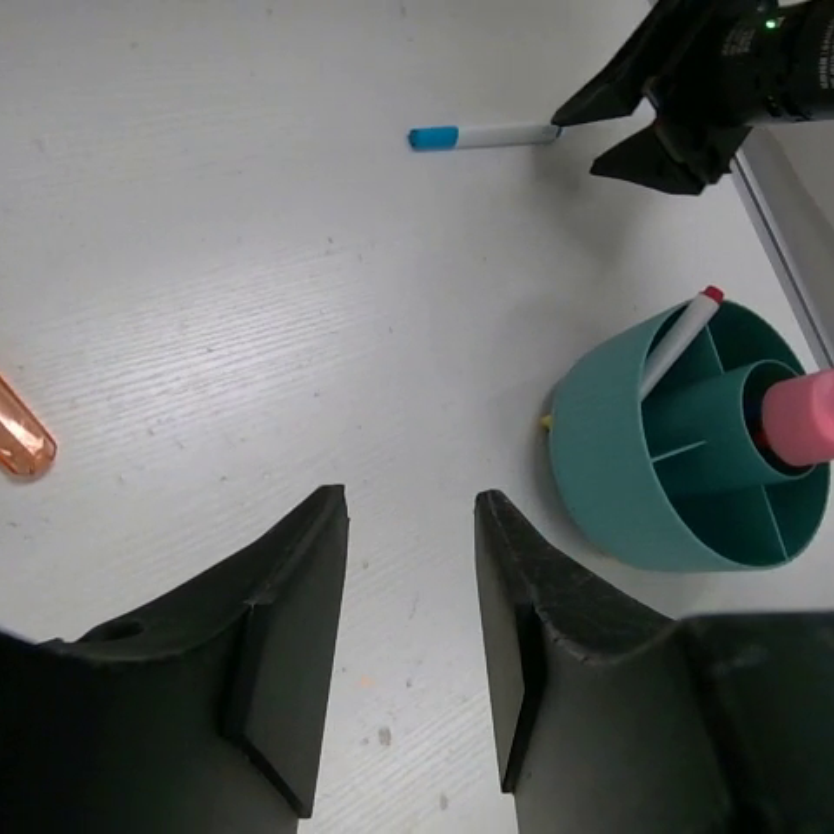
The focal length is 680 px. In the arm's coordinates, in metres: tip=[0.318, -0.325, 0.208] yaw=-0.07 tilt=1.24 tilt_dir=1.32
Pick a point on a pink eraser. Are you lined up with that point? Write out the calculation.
Pink eraser: pixel (819, 416)
Where the gripper would land if lowered vertically: (228, 574)
Offset right in the picture: about 0.225 m
Offset up in the picture: about 0.066 m
Picture right, in the arm's axes = (cos(yaw), sin(yaw)) = (cos(-0.07), sin(-0.07)) = (0.998, -0.070)
Picture up, in the arm's axes = (-sin(yaw), cos(yaw)) = (0.070, 0.998)
Move = offset right * picture right + offset up * picture up = 0.225 * (0.998, -0.070) + 0.066 * (0.070, 0.998) = (0.229, 0.050) m
Target = tip + move = (0.318, -0.325) + (0.229, 0.050) = (0.547, -0.275) m
Distance to move = sqrt(0.229^2 + 0.050^2) = 0.234 m
Lined up (within 0.02 m)? 0.234 >= 0.02, so no
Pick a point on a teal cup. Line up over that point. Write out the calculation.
Teal cup: pixel (692, 478)
Where the gripper would land if lowered vertically: (228, 574)
Offset right in the picture: about 0.224 m
Offset up in the picture: about 0.052 m
Picture right, in the arm's axes = (cos(yaw), sin(yaw)) = (cos(-0.07), sin(-0.07)) = (0.998, -0.070)
Picture up, in the arm's axes = (-sin(yaw), cos(yaw)) = (0.070, 0.998)
Move = offset right * picture right + offset up * picture up = 0.224 * (0.998, -0.070) + 0.052 * (0.070, 0.998) = (0.227, 0.036) m
Target = tip + move = (0.318, -0.325) + (0.227, 0.036) = (0.545, -0.289) m
Distance to move = sqrt(0.227^2 + 0.036^2) = 0.230 m
Lined up already (within 0.02 m)? 0.230 >= 0.02, so no
